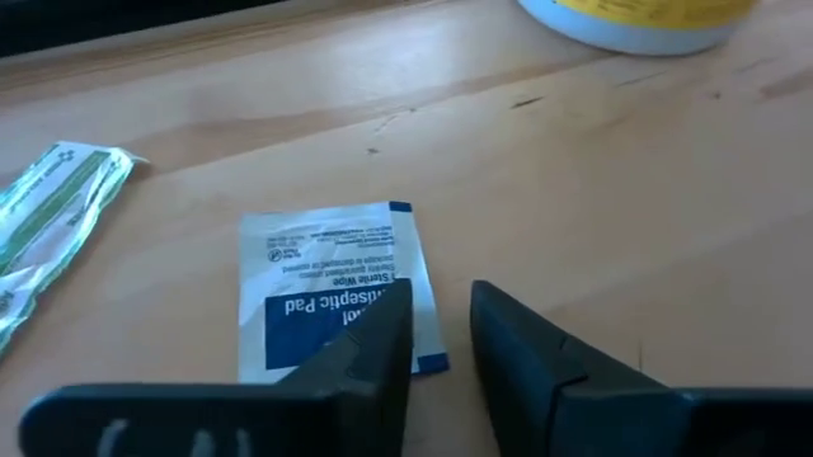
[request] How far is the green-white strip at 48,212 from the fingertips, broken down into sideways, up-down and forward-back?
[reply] 0.123 meters left, 0.018 meters up, 0.024 meters forward.
